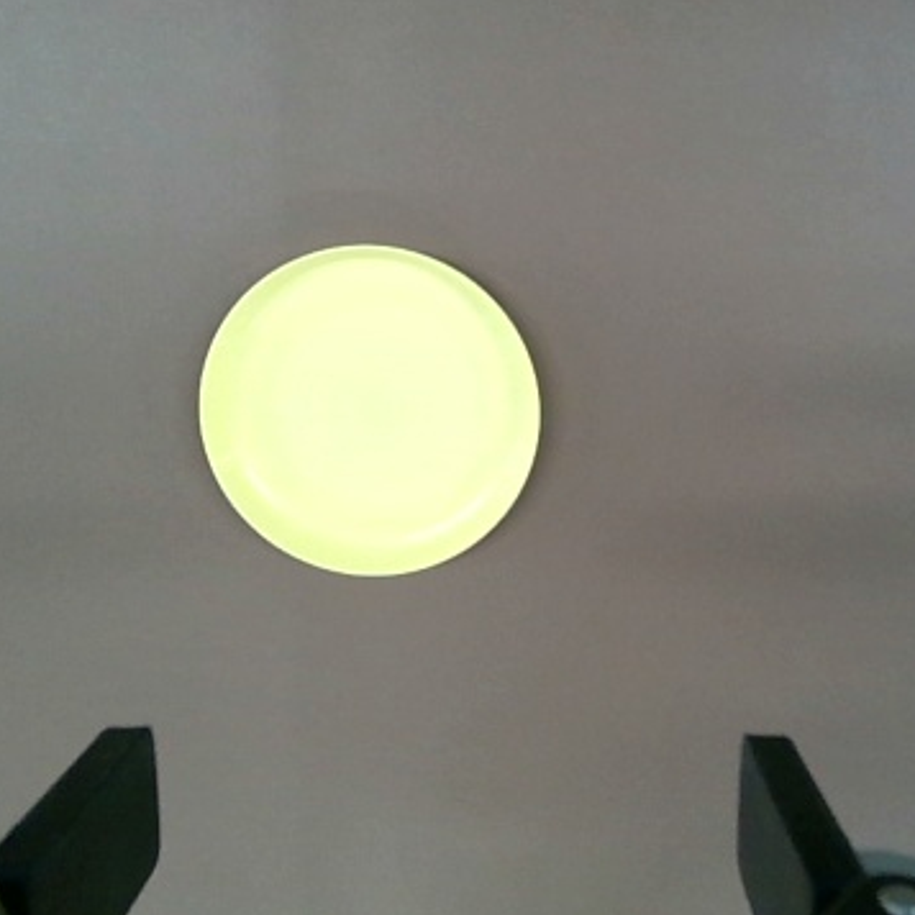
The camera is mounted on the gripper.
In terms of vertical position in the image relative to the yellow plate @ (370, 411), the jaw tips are further down.
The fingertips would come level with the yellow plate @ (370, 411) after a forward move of 39.4 centimetres.
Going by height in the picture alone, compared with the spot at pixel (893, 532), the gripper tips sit lower.
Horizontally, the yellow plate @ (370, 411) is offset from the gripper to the left.
